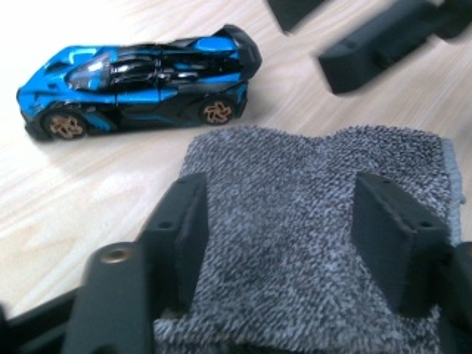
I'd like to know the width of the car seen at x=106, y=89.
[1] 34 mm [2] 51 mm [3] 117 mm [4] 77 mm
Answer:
2
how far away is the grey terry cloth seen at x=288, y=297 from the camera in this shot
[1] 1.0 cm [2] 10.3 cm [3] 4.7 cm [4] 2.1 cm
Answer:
2
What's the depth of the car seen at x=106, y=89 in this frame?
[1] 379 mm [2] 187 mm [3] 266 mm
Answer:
2
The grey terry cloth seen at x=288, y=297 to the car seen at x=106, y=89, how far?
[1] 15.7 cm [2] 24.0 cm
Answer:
1
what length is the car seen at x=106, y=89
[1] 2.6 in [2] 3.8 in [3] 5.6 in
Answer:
3
